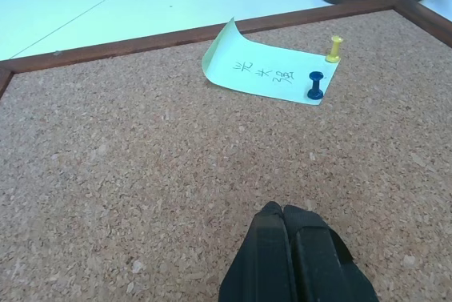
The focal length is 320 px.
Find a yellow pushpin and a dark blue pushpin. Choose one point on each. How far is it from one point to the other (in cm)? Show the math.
Yellow pushpin: pixel (333, 57), depth: about 18.2 cm
Dark blue pushpin: pixel (315, 93), depth: about 15.9 cm
Offset across the image: about 3.2 cm
Depth offset = 18.2 - 15.9 = 2.3 cm
Distance = sqrt(offset across the image^2 + depth offset^2) = sqrt(3.2^2 + 2.3^2) = 3.9 cm
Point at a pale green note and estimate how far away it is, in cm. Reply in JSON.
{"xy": [238, 63], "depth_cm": 18.7}
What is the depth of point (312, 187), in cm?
12.1
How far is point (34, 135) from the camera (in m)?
0.155
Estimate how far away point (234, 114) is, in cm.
15.6
